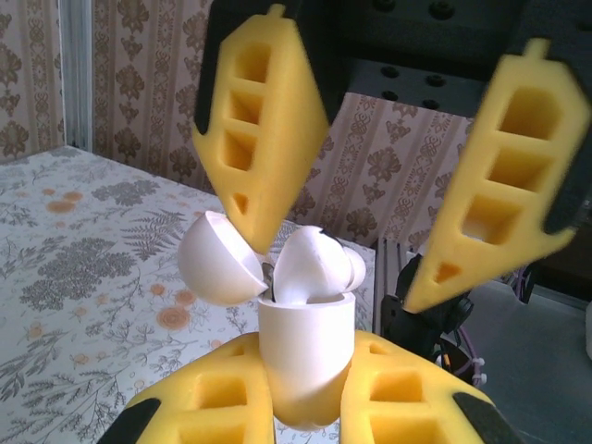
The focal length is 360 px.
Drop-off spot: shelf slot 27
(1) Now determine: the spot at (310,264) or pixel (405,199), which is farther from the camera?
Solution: pixel (405,199)
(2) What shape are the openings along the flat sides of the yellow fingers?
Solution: Most of them are roughly rectangular, with a smaller triangular one near the tip.
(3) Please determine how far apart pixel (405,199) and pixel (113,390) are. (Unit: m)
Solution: 0.602
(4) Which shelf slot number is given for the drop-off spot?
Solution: Slot 27
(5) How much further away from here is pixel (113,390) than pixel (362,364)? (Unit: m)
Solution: 0.277
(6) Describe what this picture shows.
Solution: Yellow gripper fingers surround a small white container with an open top and white pieces at its mouth, with a floral-patterned surface and patterned wallpaper behind.
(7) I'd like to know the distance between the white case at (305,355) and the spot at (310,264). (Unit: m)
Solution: 0.018
